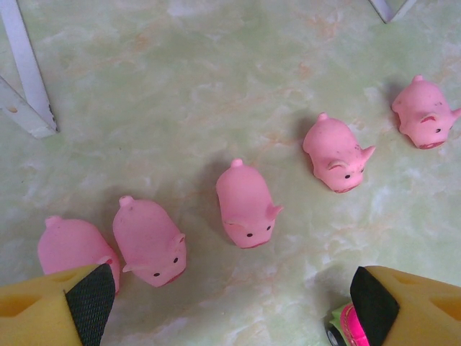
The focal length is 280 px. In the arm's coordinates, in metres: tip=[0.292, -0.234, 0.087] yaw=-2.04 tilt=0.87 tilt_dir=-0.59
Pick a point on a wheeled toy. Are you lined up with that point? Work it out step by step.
Wheeled toy: pixel (342, 328)
Where the gripper would land, going straight down: (216, 267)
Gap right in the image ≈ 0.064 m
Gap up in the image ≈ -0.029 m
Image right, in the arm's axes = (cos(yaw), sin(yaw)) = (cos(-2.04), sin(-2.04)) = (-0.452, -0.892)
Image up, in the arm's axes = (-sin(yaw), cos(yaw)) = (0.892, -0.452)
Move = gap right · image right + gap up · image up = 0.064 · (-0.452, -0.892) + (-0.029) · (0.892, -0.452) = (-0.055, -0.044) m
Goal = tip + move = (0.292, -0.234) + (-0.055, -0.044) = (0.237, -0.278) m
Distance to move = √((-0.055)² + (-0.044)²) = 0.070 m
Lined up (within 0.02 m)? 0.070 ≥ 0.02, so no
